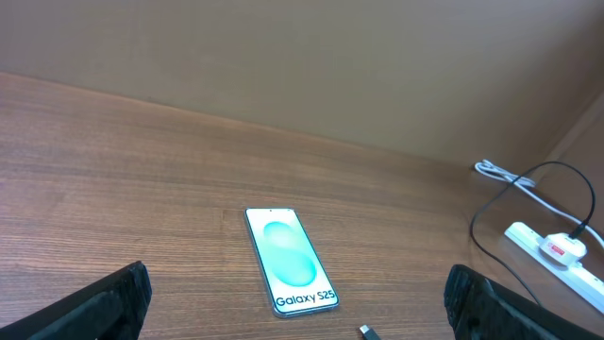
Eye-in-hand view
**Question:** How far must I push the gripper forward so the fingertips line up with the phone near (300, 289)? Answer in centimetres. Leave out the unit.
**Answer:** 15.2

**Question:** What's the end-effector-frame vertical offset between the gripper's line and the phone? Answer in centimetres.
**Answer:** 16.9 down

